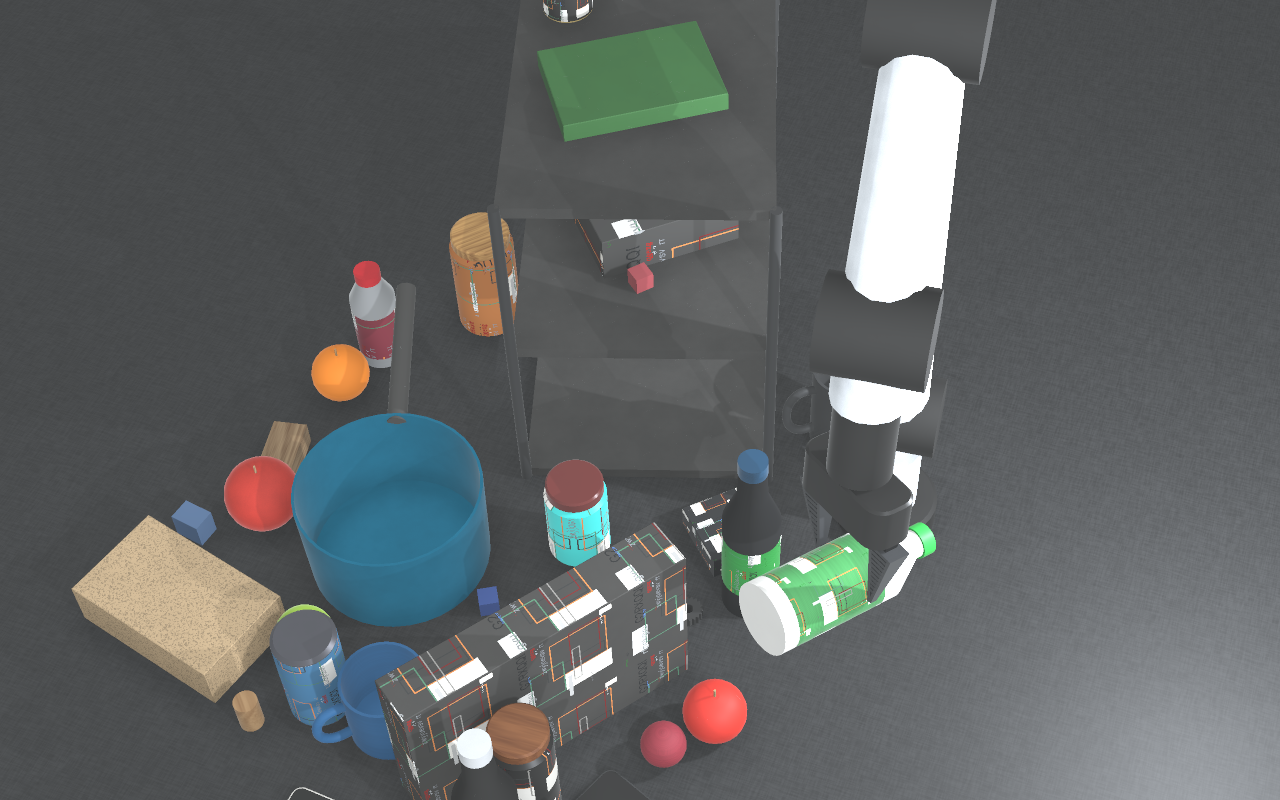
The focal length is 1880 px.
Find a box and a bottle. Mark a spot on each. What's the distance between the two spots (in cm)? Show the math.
Box: pixel (544, 659), depth ≈ 174.8 cm
Bottle: pixel (749, 529), depth ≈ 185.5 cm
Difference across the image ≈ 22.8 cm
Depth difference = 185.5 - 174.8 = 10.7 cm
Straight-line distance = sqrt(difference across the image^2 + depth difference^2) = sqrt(22.8^2 + 10.7^2) = 25.2 cm
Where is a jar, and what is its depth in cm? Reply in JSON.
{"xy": [480, 274], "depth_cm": 214.6}
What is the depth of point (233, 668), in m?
1.92
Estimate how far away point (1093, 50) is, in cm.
253.3
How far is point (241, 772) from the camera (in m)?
1.87
